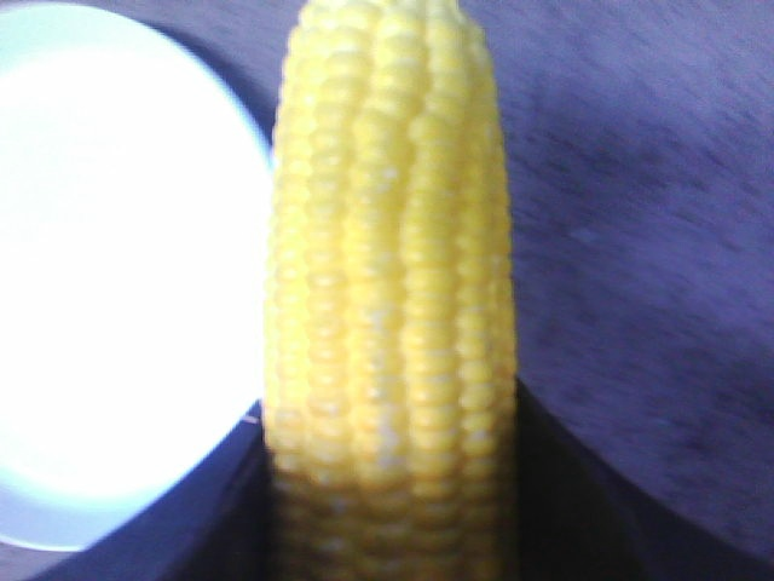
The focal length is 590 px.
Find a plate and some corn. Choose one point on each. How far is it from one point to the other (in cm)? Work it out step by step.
Plate: at (136, 172), depth ~ 22.0 cm
Corn: at (391, 402), depth ~ 7.9 cm
Gap in the image plane ~ 10.7 cm
Depth gap = 22.0 - 7.9 = 14.1 cm
Distance = sqrt(gap in the image plane**2 + depth gap**2) = sqrt(10.7**2 + 14.1**2) = 17.7 cm
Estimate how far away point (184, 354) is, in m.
0.213
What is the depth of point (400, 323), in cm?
8.1
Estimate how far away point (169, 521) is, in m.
0.066
